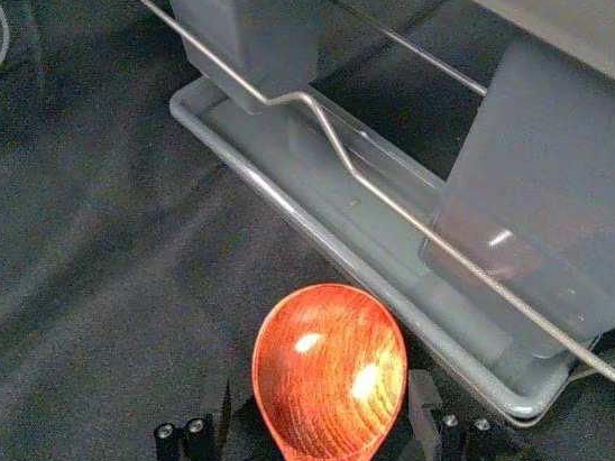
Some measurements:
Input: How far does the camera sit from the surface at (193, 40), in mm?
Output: Maybe 173 millimetres.
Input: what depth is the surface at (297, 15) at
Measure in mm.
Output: Approximately 178 millimetres.
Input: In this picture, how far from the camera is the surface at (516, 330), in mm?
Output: The surface at (516, 330) sits about 157 millimetres away.
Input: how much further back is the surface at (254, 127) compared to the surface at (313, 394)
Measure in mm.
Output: 86 millimetres farther.
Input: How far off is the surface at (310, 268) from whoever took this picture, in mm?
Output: 214 millimetres, roughly.
